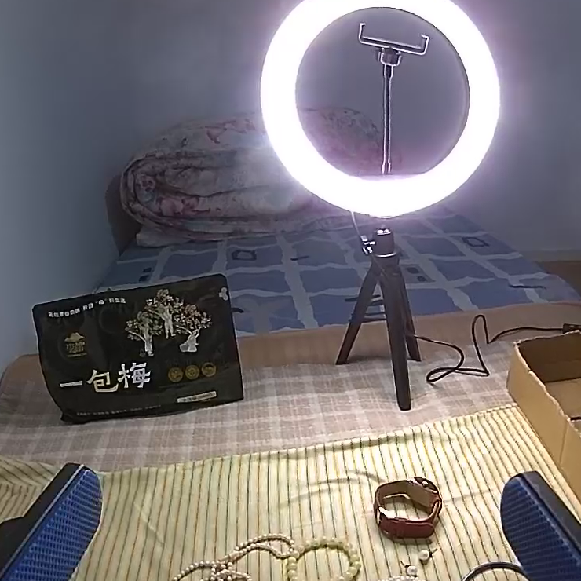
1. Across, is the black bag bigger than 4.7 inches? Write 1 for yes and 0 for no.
1
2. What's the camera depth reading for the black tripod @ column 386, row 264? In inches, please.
21.2
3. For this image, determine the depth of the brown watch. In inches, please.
16.1
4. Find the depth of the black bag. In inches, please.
21.3
